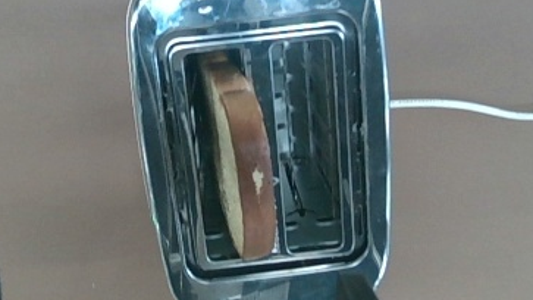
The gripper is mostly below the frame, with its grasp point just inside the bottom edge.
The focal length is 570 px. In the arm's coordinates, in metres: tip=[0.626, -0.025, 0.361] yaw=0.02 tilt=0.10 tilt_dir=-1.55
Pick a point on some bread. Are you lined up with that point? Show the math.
Bread: at (238, 156)
Where the gripper would land: (191, 109)
Error right in the image ≈ 0.027 m
Error up in the image ≈ -0.013 m
Image right, in the arm's axes = (cos(yaw), sin(yaw)) = (cos(0.02), sin(0.02)) = (1.000, 0.020)
Image up, in the arm's axes = (-sin(yaw), cos(yaw)) = (-0.020, 1.000)
Move = error right * image right + error up * image up = 0.027 * (1.000, 0.020) + (-0.013) * (-0.020, 1.000) = (0.027, -0.012) m
Goal = tip + move = (0.626, -0.025) + (0.027, -0.012) = (0.653, -0.037) m
Distance to move = sqrt(0.027^2 + (-0.012)^2) = 0.030 m
Lined up (within 0.02 m)? 0.030 >= 0.02, so no
